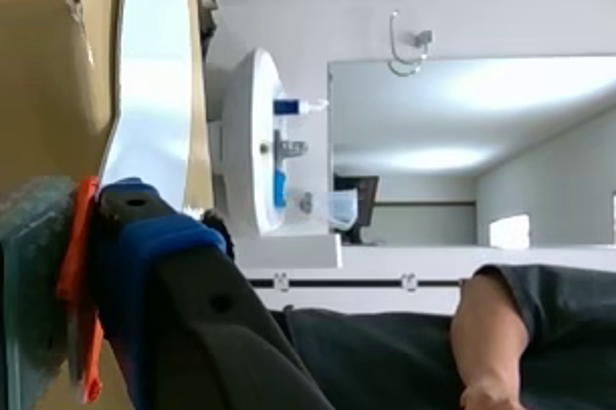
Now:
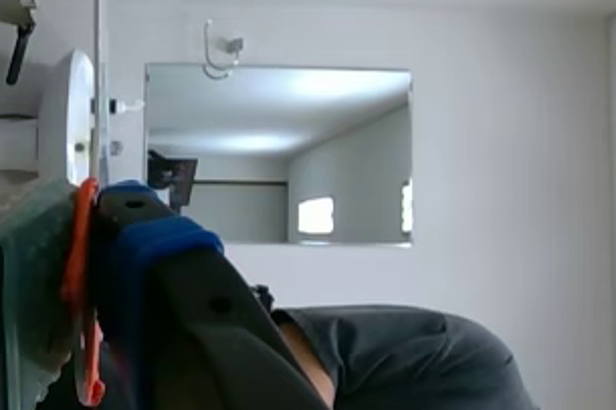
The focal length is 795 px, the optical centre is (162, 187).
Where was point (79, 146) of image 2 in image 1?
[263, 147]
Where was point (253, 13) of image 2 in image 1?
[442, 4]
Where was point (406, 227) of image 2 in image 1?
out of view
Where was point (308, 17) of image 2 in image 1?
[502, 7]
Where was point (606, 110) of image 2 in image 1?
out of view
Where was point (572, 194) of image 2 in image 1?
out of view
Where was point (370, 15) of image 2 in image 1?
[573, 1]
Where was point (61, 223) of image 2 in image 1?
on the gripper
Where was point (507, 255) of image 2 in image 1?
out of view
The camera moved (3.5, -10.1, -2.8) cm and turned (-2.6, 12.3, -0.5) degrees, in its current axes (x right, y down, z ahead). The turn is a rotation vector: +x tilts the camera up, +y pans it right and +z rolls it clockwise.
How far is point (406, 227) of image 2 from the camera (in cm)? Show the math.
In image 1: out of view, so can't triangulate
Depth ≈ 250.1 cm
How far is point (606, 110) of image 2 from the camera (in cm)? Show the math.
In image 1: out of view, so can't triangulate
Depth ≈ 251.6 cm
